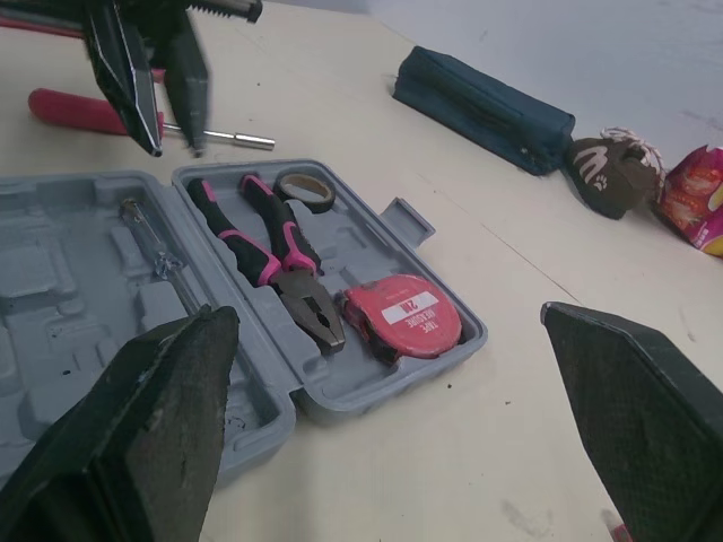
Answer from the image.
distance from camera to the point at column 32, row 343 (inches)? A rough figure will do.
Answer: ~7 in
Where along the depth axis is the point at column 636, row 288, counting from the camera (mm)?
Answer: ~406 mm
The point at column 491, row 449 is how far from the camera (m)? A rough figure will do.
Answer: ~0.23 m
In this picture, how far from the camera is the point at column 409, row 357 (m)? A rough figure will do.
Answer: ~0.23 m
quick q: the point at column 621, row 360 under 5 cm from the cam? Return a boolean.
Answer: false
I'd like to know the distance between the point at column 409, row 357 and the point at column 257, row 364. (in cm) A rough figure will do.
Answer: ~8 cm
